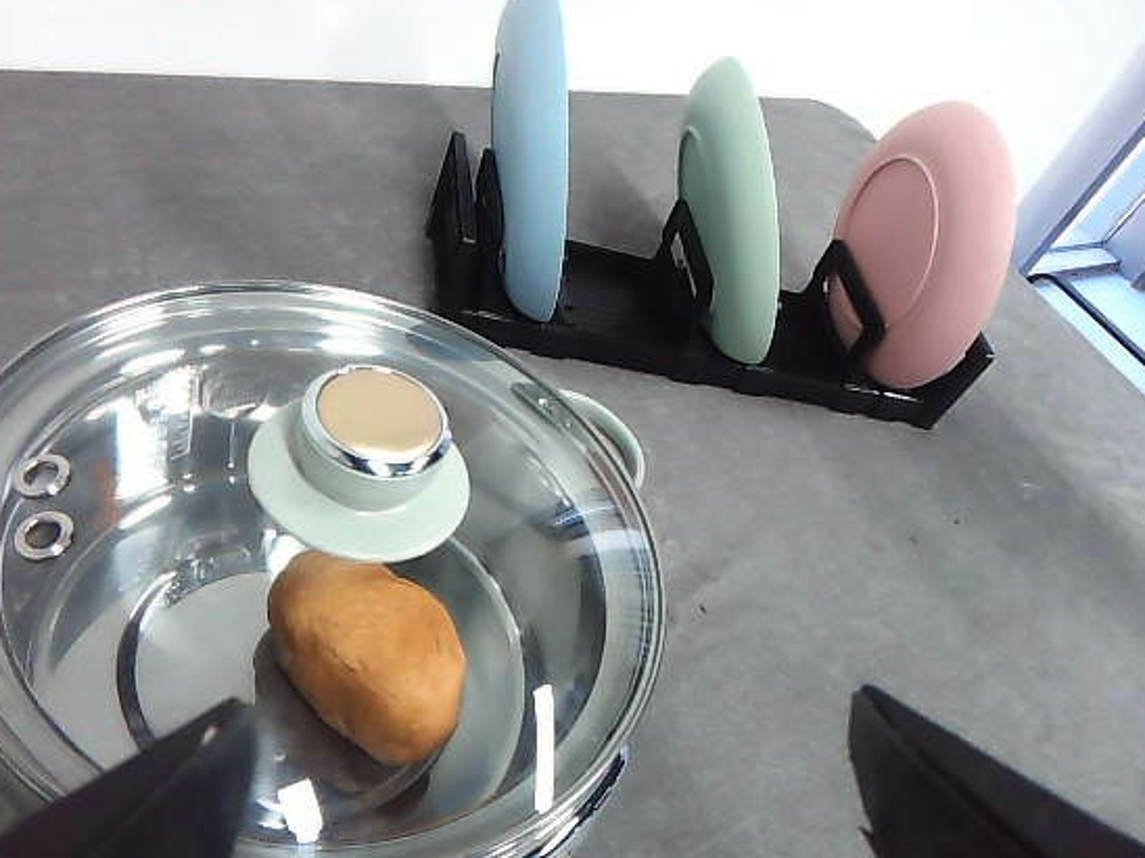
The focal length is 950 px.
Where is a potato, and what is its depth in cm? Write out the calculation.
Location: (368, 646)
Edges: (272, 585), (458, 713)
Span in pixels = √((458 − 272)² + (713 − 585)²) = 226 px
Real span ≈ 8.7 cm
Depth = focal length × real span / span in pixels = 950 × 8.7 / 226 = 36.6 cm
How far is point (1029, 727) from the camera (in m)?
0.587
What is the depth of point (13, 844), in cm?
8.7
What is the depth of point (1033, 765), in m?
0.566
